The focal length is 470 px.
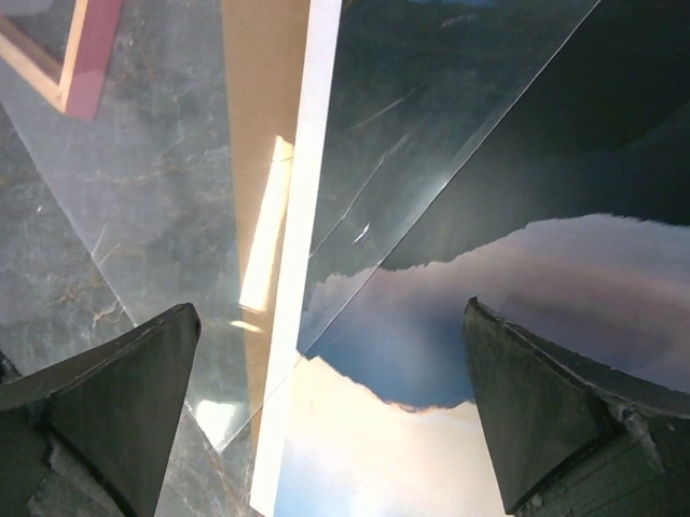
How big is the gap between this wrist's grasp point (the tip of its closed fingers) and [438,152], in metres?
0.07

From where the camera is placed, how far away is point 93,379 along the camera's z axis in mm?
84

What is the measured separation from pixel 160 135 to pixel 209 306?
0.354 feet

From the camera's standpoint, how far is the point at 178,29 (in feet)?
0.85

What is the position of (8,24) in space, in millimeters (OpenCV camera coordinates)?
(-295, -205, 397)

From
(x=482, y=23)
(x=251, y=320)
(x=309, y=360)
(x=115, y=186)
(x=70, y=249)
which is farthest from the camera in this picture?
(x=70, y=249)

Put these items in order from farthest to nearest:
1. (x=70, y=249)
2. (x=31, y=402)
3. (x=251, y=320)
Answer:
(x=70, y=249), (x=251, y=320), (x=31, y=402)

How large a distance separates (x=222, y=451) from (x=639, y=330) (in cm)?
21.1

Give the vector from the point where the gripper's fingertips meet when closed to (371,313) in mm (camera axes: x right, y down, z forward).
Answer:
(16, 5, 38)

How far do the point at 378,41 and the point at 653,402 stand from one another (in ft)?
0.51

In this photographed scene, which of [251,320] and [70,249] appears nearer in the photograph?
[251,320]

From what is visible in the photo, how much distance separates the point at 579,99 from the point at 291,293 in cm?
13.4

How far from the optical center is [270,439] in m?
0.23

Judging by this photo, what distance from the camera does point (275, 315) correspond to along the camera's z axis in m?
0.22

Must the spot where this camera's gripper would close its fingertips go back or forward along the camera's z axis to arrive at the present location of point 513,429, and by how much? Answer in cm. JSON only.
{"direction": "back", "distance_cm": 4.3}

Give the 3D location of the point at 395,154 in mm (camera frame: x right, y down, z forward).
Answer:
(19, -40, 178)

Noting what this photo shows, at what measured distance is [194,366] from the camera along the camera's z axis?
26.4 centimetres

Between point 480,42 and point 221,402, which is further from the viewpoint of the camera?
point 221,402

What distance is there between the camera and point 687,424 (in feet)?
0.18

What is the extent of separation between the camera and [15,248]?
0.41 meters

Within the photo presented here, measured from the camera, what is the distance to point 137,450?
0.10 m

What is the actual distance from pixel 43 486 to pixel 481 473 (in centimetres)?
14.0

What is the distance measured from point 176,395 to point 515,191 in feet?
0.40

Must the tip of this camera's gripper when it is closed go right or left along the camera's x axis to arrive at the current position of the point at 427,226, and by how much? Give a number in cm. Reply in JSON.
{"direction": "right", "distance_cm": 3.6}

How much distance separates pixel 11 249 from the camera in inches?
16.46

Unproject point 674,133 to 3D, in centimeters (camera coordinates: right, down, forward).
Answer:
(9.0, -3.4, 12.9)

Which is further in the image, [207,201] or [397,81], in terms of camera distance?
[207,201]
